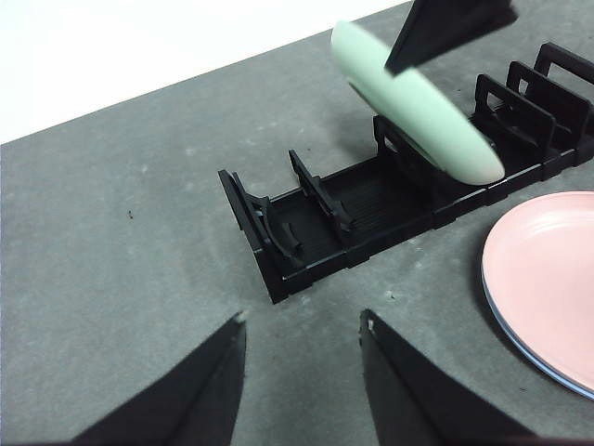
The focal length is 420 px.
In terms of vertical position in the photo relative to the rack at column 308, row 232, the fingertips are further down.
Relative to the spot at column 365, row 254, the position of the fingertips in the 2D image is lower.
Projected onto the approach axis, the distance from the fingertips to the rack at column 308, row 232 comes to 0.304 m.
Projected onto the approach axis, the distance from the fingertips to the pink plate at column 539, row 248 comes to 0.247 m.
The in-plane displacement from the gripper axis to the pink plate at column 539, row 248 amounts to 0.212 m to the right and 0.085 m down.
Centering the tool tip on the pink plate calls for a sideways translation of 0.212 m to the right.
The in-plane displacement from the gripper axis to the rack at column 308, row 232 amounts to 0.004 m to the right and 0.092 m down.
